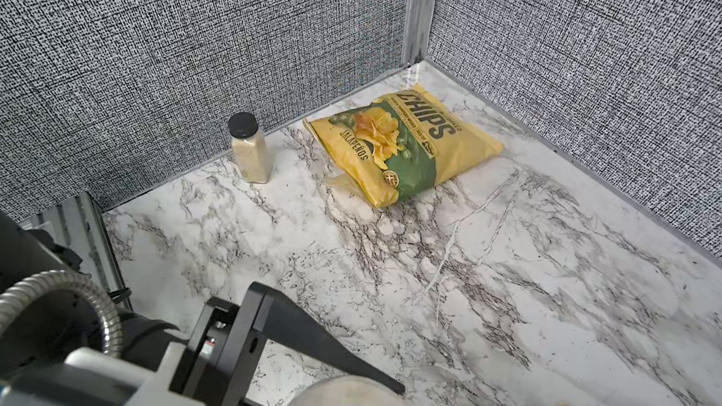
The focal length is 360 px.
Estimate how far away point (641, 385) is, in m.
0.417
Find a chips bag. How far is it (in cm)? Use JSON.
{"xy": [399, 143], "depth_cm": 54.2}
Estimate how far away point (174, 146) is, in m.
0.663
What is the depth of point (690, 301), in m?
0.472
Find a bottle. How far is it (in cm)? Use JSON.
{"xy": [251, 154], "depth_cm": 55.8}
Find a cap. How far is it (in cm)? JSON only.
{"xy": [240, 123], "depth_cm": 53.8}
